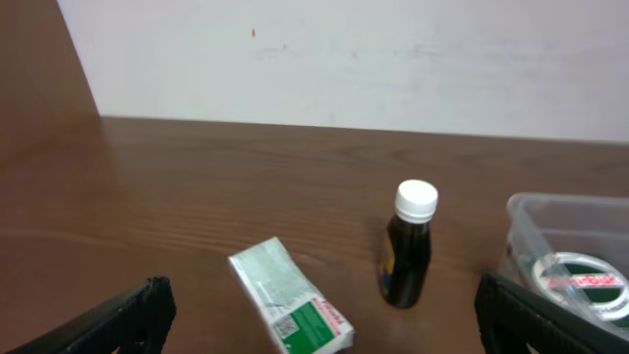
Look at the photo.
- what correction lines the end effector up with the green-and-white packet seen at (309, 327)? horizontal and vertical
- Left by 0.005 metres / down by 0.126 metres.
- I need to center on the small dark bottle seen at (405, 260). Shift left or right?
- Right.
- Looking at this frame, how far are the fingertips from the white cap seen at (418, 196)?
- 0.155 metres.
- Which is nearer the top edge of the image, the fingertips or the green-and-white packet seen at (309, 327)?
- The fingertips.
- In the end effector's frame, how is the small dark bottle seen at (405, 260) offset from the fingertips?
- Right by 0.069 metres / down by 0.094 metres / forward by 0.124 metres.
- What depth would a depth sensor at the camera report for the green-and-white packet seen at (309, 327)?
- 0.230 metres.
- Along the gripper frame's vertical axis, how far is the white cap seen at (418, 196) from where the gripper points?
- Down by 0.041 metres.
